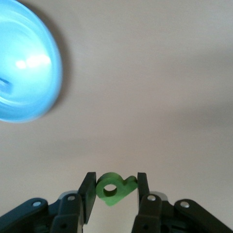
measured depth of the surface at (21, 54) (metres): 0.328
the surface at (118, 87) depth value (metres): 0.324
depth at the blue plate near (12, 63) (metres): 0.335
